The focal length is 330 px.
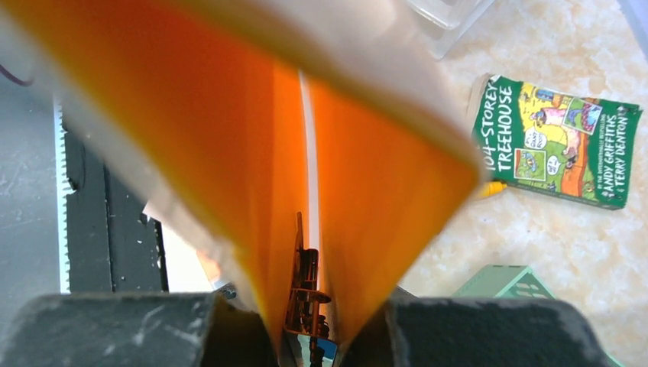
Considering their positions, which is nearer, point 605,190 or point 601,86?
point 605,190

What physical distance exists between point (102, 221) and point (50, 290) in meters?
0.104

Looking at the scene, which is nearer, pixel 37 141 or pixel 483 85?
pixel 483 85

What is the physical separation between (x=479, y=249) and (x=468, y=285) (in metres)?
0.049

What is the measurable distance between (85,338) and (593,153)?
52.0 centimetres

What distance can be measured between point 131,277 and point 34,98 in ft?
1.010

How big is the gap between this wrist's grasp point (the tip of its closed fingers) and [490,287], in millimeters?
270

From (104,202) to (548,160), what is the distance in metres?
0.573

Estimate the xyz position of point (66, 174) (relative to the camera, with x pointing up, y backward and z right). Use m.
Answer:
(0.015, -0.446, -0.353)

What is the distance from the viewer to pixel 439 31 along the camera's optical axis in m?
0.416

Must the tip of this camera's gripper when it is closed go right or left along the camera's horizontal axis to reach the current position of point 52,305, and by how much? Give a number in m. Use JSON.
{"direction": "left", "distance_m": 0.023}

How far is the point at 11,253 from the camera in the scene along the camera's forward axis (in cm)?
42.5

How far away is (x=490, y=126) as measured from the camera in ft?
1.363

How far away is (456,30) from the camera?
0.409 m

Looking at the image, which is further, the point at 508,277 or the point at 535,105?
the point at 535,105

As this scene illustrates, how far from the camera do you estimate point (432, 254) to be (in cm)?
41.1

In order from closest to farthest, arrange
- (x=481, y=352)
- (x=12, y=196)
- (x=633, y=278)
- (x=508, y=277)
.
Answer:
(x=481, y=352)
(x=508, y=277)
(x=633, y=278)
(x=12, y=196)

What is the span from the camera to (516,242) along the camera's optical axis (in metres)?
0.411

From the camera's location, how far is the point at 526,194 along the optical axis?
423 millimetres

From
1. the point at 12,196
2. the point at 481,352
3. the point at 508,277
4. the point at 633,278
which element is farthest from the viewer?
the point at 12,196

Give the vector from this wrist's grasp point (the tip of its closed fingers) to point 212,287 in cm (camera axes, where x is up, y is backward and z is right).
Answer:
(-10.3, -25.2, -13.2)

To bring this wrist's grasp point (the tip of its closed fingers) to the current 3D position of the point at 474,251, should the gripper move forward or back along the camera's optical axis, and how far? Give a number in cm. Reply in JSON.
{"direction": "forward", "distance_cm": 26.1}

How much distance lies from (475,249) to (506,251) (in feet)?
0.124

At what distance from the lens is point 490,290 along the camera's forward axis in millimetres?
334

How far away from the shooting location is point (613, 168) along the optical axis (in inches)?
15.78

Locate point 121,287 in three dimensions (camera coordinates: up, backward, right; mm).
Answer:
(-129, -413, -256)

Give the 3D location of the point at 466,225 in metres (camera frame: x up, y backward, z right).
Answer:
(-0.051, -0.417, 0.180)
